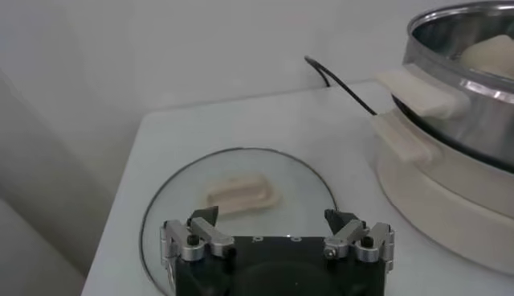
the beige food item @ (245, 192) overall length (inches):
4
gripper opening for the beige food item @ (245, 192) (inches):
2
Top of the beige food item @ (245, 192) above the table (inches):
2
